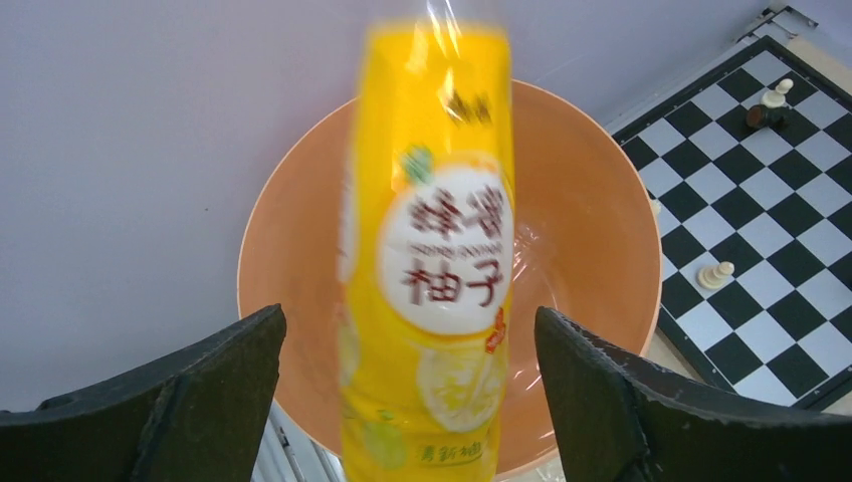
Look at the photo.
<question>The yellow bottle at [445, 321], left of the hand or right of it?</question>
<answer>right</answer>
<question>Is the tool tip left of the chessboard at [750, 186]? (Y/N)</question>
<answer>Y</answer>
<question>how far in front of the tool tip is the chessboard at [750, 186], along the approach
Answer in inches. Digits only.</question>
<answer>10.0</answer>
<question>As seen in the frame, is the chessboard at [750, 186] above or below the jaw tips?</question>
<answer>above</answer>
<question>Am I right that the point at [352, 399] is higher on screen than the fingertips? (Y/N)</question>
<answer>N</answer>
